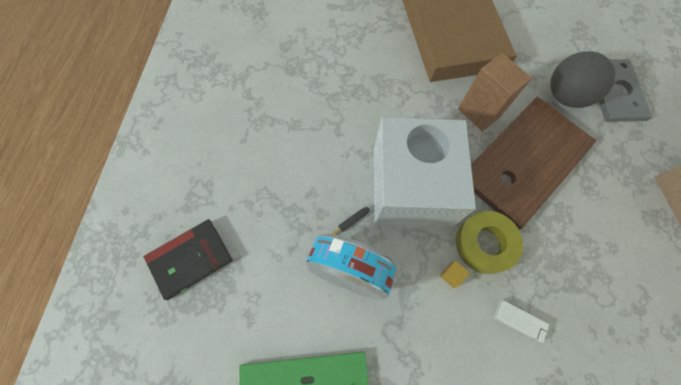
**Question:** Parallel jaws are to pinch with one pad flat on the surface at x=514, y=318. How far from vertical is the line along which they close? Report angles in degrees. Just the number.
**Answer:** 0

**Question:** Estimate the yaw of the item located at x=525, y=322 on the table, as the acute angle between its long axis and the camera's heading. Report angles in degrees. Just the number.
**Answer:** 66

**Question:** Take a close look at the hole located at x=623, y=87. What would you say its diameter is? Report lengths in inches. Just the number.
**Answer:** 1

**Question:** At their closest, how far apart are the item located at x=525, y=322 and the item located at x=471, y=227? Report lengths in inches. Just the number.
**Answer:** 1

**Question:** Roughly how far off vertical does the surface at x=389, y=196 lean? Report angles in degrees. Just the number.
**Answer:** 90

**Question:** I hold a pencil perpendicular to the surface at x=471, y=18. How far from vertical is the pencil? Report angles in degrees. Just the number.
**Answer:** 0

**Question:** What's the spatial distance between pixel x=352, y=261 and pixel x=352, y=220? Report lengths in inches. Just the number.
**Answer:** 4

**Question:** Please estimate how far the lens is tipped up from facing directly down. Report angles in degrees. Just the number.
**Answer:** 20

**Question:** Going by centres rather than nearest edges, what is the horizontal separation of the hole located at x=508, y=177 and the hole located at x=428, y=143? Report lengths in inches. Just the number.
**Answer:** 4

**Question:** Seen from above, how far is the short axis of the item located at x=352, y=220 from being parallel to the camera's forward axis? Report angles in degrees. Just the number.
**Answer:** 37

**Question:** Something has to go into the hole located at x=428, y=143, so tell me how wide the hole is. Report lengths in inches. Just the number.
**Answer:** 2

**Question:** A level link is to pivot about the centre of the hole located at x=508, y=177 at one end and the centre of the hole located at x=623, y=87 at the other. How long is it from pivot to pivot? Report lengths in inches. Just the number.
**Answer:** 9

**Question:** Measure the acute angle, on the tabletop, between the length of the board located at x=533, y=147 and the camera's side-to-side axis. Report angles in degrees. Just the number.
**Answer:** 45

